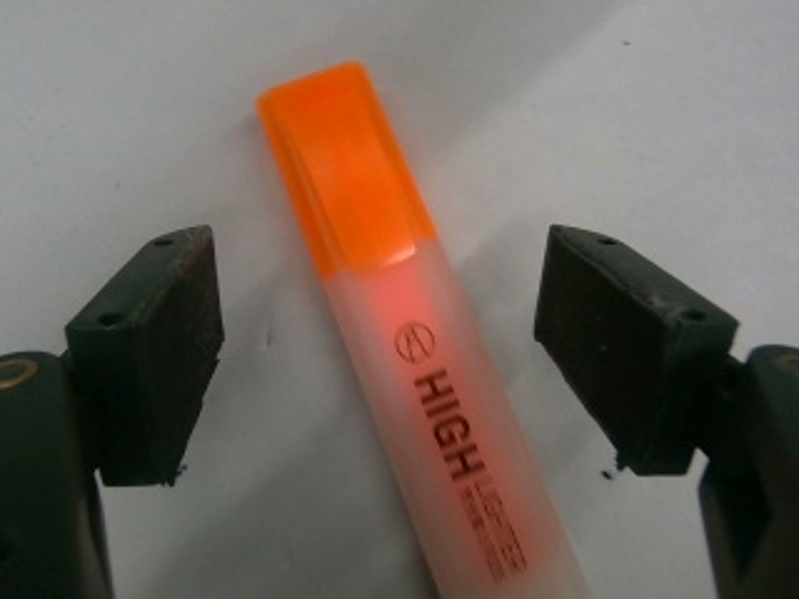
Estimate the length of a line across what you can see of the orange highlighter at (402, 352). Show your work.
Actual size ≈ 2.3 cm
Edges: (357, 371), (472, 324)
Size in the image = √((472 - 357)² + (371 - 324)²) = 124 px
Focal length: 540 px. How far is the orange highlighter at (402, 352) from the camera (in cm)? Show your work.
Depth = focal length × actual size / size in the image = 540 × 2.3 / 124 = 10.0 cm
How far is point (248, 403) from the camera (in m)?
0.108
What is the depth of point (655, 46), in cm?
12.0
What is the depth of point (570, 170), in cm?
11.5
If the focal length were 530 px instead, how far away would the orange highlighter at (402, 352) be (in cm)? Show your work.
Depth = focal length × actual size / size in the image = 530 × 2.3 / 124 = 9.8 cm
